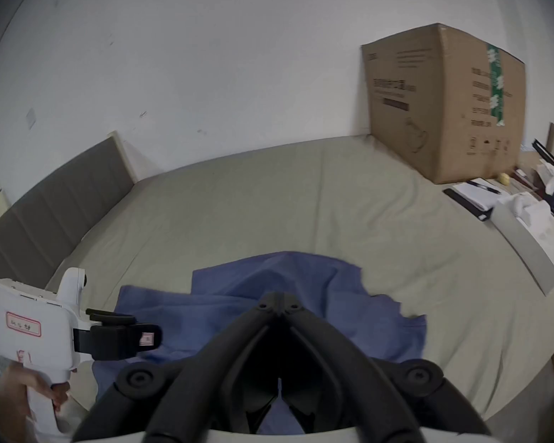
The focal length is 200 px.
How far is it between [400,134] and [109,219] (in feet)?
4.395

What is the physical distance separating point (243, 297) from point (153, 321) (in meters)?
0.190

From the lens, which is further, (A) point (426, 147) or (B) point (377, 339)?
(A) point (426, 147)

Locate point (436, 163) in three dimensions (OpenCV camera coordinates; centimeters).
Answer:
(49.7, -17.2, 48.4)

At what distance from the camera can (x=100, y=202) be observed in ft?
2.672

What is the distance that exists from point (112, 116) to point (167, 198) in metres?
0.796

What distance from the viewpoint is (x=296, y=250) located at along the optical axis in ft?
1.371

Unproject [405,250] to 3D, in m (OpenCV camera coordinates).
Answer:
(0.258, 0.062, 0.354)

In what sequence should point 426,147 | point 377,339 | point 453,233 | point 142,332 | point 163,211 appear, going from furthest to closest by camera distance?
point 163,211 > point 426,147 > point 453,233 > point 377,339 > point 142,332

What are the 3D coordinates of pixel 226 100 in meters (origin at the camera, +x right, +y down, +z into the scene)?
(-0.258, -0.612, 0.891)

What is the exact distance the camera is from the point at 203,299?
347 millimetres

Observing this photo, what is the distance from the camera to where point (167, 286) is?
393 millimetres

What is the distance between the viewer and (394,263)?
1.114 ft

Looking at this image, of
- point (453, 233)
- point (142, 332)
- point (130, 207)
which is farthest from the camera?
point (130, 207)

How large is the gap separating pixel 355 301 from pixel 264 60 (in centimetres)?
103.3

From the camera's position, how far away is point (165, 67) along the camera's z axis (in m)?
0.745

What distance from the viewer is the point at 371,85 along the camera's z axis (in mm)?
777

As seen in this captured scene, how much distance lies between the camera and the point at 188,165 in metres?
1.075

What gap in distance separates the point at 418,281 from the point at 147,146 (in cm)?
138.8

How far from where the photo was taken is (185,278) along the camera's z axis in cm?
40.7

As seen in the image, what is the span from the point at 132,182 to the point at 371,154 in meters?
1.373

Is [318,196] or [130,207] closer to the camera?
[318,196]

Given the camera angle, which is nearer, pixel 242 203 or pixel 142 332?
pixel 142 332
